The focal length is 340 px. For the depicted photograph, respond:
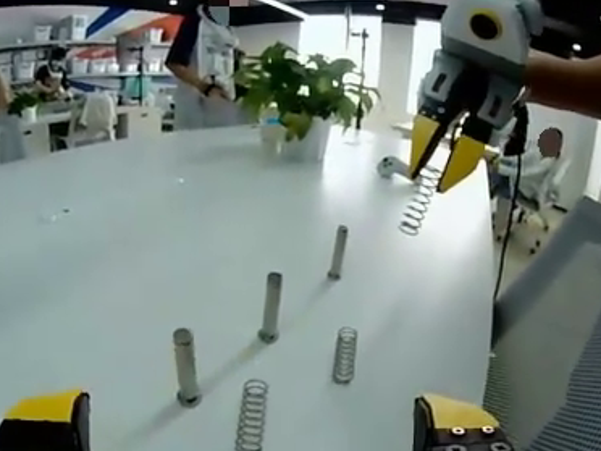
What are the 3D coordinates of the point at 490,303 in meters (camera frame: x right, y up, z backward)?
(0.224, -0.087, -0.349)

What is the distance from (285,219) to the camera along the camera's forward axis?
51.7 centimetres

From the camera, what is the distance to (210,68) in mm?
1390

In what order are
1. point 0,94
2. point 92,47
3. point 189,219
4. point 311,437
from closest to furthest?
point 311,437 < point 189,219 < point 0,94 < point 92,47

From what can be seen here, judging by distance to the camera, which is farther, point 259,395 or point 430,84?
point 430,84

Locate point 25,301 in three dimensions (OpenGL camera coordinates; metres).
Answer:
(-0.263, -0.072, -0.245)

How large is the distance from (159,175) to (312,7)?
5.83m

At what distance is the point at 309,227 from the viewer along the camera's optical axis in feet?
1.62

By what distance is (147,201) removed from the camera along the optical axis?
0.53 m

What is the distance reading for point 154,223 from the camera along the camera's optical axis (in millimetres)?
449

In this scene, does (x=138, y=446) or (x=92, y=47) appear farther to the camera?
(x=92, y=47)

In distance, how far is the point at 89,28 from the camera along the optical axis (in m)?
3.64

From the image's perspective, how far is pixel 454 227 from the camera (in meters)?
0.57

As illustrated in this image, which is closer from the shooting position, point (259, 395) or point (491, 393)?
point (259, 395)

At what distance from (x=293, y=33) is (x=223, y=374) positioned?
6.29 metres

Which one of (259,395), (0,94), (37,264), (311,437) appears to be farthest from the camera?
(0,94)

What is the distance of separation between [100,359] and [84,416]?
155mm

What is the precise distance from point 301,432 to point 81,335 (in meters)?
0.19

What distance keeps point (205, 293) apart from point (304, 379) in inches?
5.28

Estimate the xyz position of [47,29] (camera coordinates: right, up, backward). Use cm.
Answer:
(-334.5, 278.4, -316.0)

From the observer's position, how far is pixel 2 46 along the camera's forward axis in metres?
2.67

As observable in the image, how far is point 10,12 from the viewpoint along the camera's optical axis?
261.9 centimetres

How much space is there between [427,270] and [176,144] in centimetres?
91.1
